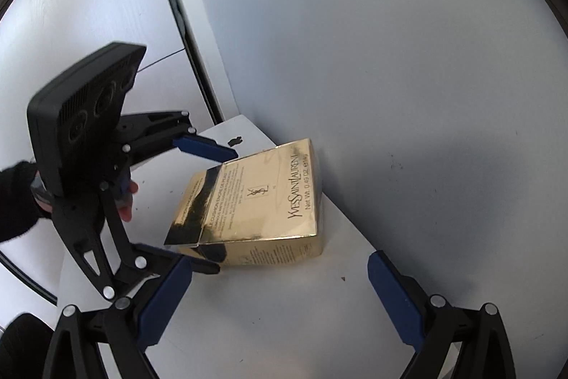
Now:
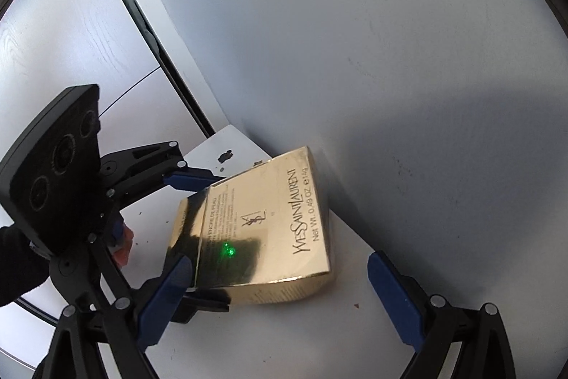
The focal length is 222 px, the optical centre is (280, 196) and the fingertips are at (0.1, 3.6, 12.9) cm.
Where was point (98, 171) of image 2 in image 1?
[114, 128]
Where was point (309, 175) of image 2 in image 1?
[309, 162]
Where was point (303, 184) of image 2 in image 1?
[303, 168]
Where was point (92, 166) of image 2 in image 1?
[114, 121]
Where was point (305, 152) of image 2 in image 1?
[307, 143]
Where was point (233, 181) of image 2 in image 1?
[243, 161]
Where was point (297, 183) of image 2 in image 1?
[297, 167]
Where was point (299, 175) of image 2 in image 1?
[300, 160]
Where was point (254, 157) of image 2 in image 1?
[261, 144]
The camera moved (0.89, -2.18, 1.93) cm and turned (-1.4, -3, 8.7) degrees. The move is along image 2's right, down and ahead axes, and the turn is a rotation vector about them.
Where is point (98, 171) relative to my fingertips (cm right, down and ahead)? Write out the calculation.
Match in image 1: (114, 128)
Lens distortion: too large to triangulate
Estimated depth ≈ 12.6 cm
Right of the camera ≈ -14.0 cm
Down from the camera ≈ -2.0 cm
From the fingertips = (right, down, depth) - fingertips = (-14.0, -2.0, 12.6) - (0.1, 3.6, 12.9) = (-14.1, -5.6, -0.3) cm
If I closed now, would that point be between the fingertips? no
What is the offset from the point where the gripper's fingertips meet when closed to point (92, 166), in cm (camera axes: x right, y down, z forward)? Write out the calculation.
Match in image 1: (114, 121)
Lens distortion: too large to triangulate
Estimated depth ≈ 11.9 cm
Right of the camera ≈ -14.0 cm
Down from the camera ≈ -2.2 cm
From the fingertips = (right, down, depth) - fingertips = (-14.0, -2.2, 11.9) - (0.1, 3.6, 12.9) = (-14.1, -5.8, -1.0) cm
If I closed now, would that point be between the fingertips? no
